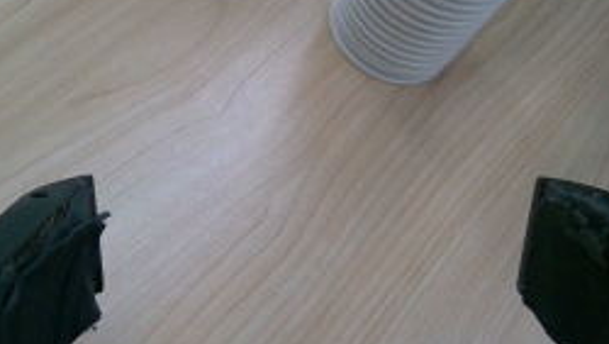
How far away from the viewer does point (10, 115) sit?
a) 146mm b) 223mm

b) 223mm

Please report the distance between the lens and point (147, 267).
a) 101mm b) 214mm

b) 214mm

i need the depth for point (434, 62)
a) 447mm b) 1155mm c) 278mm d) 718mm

c) 278mm

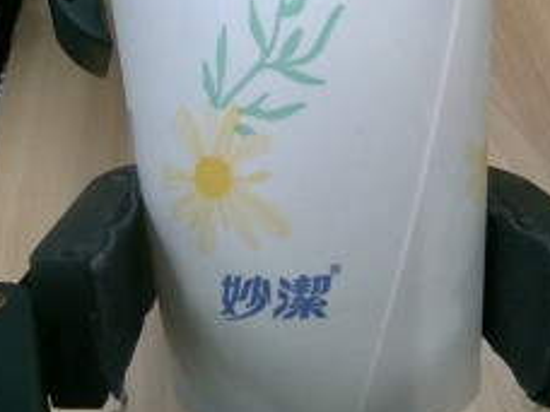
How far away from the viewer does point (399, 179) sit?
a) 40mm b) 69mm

b) 69mm

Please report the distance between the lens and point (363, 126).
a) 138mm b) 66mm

b) 66mm

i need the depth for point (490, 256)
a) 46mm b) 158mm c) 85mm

c) 85mm

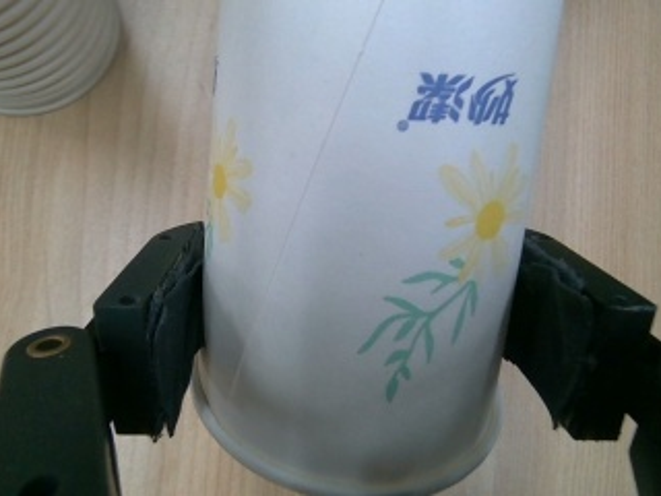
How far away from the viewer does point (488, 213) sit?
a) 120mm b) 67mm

b) 67mm

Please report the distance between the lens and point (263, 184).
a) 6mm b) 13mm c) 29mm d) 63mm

d) 63mm

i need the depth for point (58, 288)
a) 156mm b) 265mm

a) 156mm

